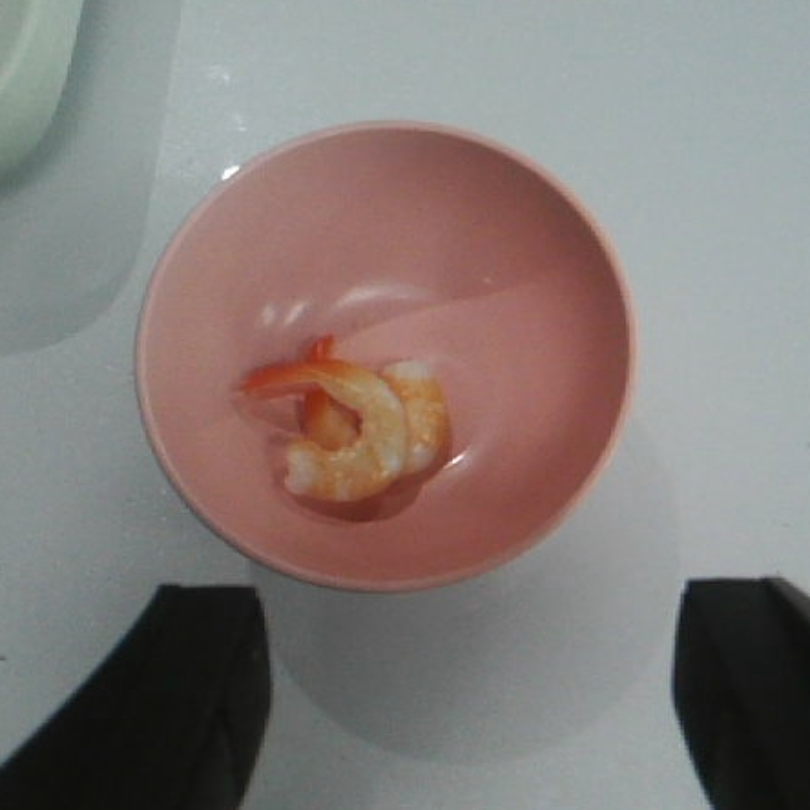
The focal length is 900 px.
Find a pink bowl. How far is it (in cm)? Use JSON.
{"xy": [407, 239], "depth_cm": 29.3}
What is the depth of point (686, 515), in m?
0.291
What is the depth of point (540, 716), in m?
0.273
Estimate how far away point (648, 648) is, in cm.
27.9
